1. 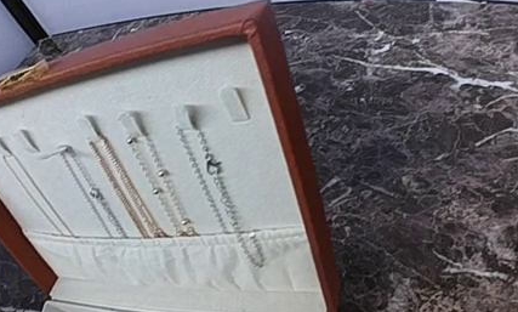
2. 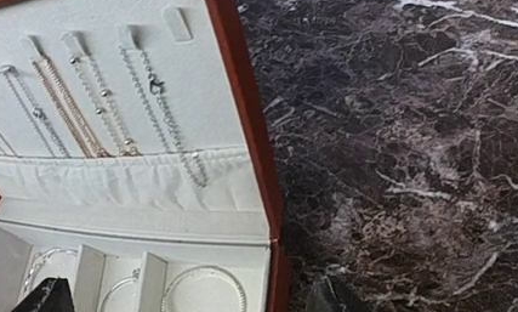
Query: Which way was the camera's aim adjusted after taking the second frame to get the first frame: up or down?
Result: up
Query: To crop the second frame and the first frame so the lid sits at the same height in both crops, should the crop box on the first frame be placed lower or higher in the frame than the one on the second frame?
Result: lower
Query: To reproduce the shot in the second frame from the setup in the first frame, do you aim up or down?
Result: down
